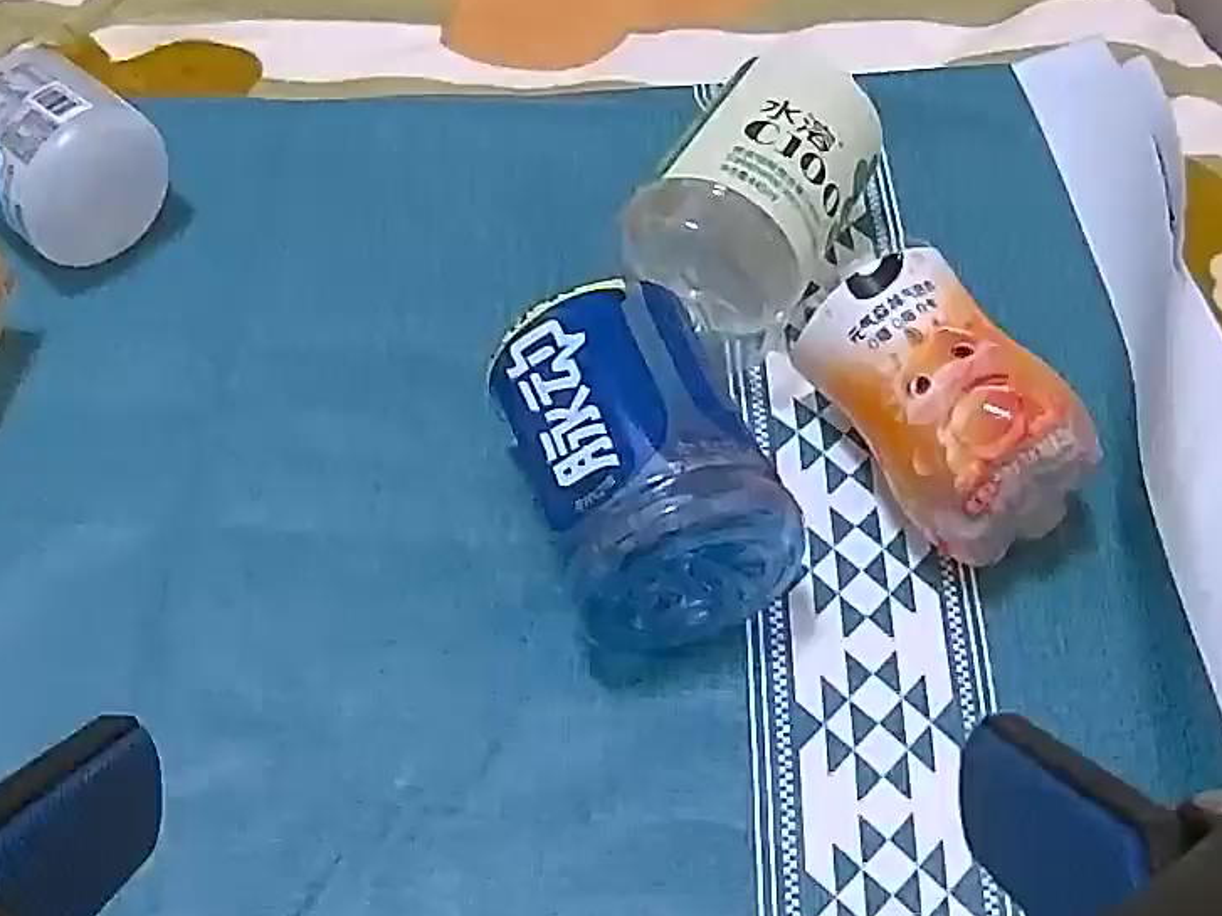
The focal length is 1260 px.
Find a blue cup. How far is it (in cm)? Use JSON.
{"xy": [641, 478], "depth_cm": 30.3}
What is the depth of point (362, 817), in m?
0.310
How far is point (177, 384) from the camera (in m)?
0.401
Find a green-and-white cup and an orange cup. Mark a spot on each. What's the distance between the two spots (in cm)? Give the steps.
Green-and-white cup: at (757, 192), depth ≈ 36.9 cm
Orange cup: at (958, 405), depth ≈ 32.5 cm
Difference in the image plane ≈ 8.0 cm
Depth difference = 36.9 - 32.5 = 4.4 cm
Distance = √(difference in the image plane² + depth difference²) = √(8.0² + 4.4²) = 9.1 cm
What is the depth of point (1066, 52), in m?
0.501
